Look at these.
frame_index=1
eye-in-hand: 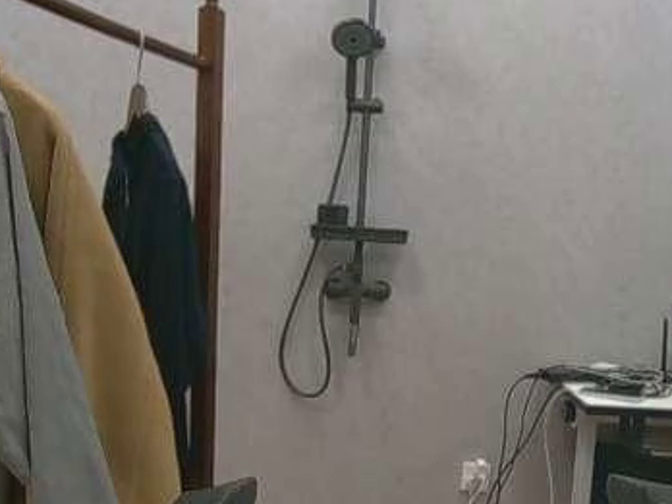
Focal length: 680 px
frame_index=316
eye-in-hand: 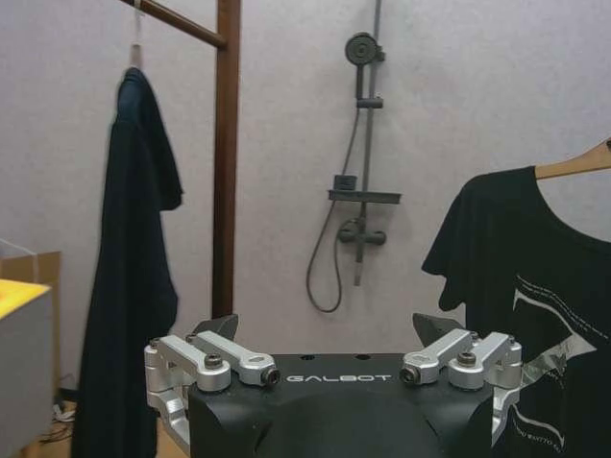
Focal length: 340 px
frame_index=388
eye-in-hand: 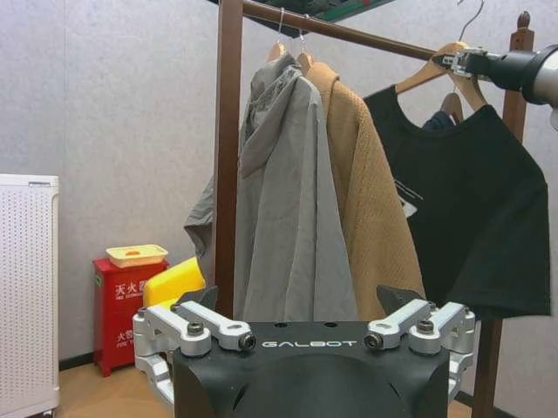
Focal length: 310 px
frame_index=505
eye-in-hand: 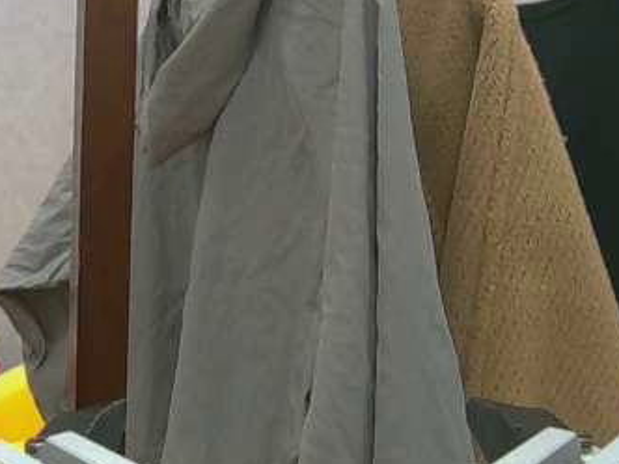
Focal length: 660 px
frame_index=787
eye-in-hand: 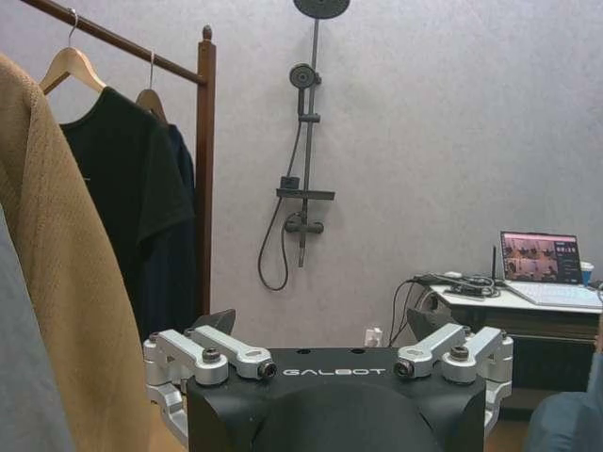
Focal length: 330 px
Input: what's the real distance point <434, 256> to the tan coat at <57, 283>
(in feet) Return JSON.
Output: {"value_ft": 5.1}
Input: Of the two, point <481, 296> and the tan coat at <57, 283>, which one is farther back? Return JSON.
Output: {"value": "point <481, 296>"}
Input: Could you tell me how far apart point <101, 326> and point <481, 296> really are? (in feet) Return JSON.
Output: {"value_ft": 4.4}
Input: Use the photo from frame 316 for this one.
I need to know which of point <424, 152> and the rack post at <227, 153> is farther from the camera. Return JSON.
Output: {"value": "point <424, 152>"}
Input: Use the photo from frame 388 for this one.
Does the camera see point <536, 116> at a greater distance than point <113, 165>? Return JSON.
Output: {"value": false}
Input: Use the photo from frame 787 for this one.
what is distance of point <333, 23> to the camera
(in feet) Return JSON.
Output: {"value_ft": 5.0}
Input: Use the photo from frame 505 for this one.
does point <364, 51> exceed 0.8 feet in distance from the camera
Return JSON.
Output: {"value": true}
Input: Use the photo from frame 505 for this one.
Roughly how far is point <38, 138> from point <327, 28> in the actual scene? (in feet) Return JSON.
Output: {"value_ft": 4.9}
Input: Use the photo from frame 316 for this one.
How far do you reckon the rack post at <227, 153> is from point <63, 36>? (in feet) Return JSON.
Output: {"value_ft": 4.8}
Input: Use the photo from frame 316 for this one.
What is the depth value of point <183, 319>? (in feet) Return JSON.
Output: {"value_ft": 4.9}
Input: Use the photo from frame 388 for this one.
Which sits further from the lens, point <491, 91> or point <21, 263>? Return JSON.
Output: {"value": "point <491, 91>"}
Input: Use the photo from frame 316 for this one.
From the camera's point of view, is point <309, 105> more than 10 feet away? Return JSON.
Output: {"value": false}
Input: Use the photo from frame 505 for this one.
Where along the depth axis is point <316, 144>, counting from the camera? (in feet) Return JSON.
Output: {"value_ft": 1.3}
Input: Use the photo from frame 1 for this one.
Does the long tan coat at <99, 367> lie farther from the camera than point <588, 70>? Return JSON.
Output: {"value": false}
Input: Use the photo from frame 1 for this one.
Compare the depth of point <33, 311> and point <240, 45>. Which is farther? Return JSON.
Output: {"value": "point <240, 45>"}
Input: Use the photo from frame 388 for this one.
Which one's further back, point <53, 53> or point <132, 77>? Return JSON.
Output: {"value": "point <132, 77>"}
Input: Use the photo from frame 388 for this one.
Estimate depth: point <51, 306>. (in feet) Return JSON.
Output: {"value_ft": 4.0}
